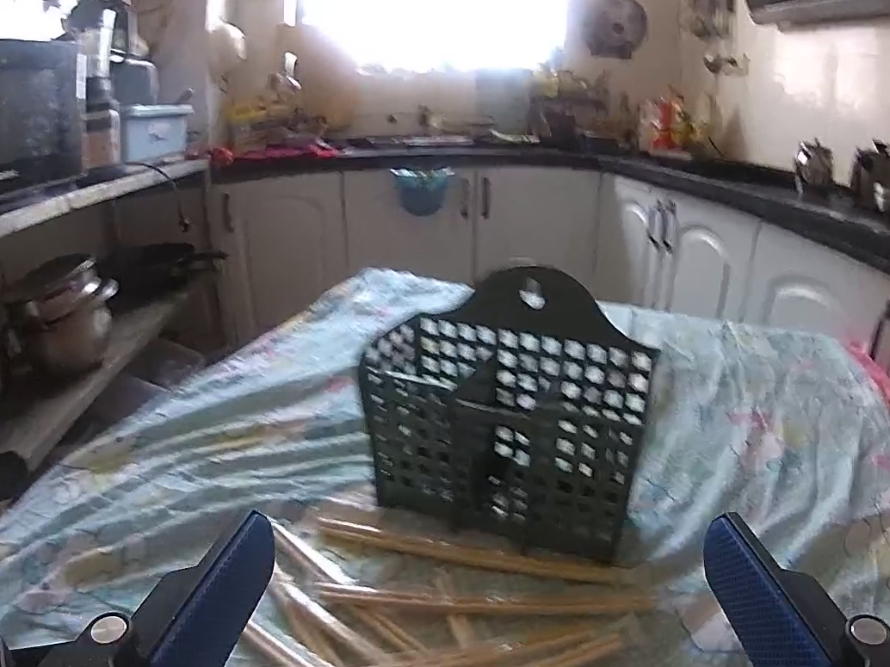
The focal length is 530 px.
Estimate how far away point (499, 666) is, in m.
0.241
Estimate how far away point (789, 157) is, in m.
1.408
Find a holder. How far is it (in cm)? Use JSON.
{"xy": [509, 431], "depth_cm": 29.9}
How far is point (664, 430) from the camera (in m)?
0.449
